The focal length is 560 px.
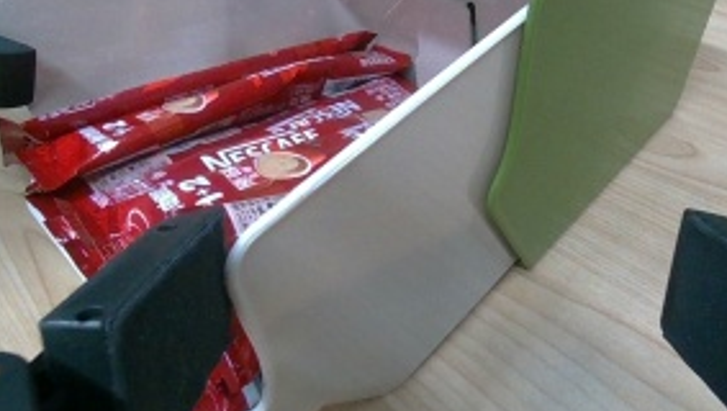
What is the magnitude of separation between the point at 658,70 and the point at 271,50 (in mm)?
152

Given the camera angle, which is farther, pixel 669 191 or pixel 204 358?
pixel 669 191

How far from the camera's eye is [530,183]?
0.16 meters

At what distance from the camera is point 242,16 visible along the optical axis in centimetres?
22.2

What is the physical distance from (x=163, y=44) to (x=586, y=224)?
0.18 m

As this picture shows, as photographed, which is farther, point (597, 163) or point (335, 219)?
point (597, 163)

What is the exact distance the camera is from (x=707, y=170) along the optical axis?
0.23 m

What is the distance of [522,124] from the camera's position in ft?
0.46

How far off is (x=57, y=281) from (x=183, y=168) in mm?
104

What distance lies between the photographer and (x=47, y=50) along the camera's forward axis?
18.1 centimetres

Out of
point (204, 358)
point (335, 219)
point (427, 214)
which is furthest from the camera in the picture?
point (427, 214)

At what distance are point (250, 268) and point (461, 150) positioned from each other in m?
0.06

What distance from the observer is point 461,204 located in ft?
0.48

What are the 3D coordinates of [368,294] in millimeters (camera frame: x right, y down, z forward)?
(1, 22, 138)

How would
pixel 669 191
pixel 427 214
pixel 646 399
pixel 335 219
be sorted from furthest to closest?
pixel 669 191
pixel 646 399
pixel 427 214
pixel 335 219

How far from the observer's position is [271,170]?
178 millimetres

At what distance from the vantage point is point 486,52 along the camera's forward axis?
0.12 metres

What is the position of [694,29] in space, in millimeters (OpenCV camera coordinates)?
(129, -69, 211)

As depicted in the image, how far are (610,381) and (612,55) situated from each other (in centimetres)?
10.5

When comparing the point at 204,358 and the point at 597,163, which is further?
the point at 597,163

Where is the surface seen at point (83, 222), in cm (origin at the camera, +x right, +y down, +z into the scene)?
(-8.4, 0.5, 17.2)

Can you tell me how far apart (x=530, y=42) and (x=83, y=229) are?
0.451ft

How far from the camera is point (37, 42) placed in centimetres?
17.9
